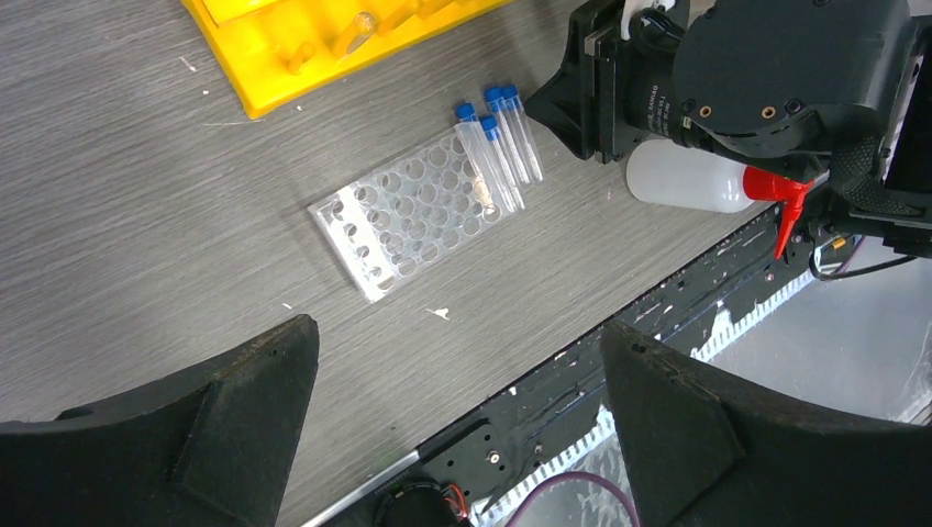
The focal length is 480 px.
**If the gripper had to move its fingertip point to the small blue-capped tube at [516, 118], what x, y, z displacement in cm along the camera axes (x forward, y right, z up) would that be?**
[23.2, 4.3, 13.7]

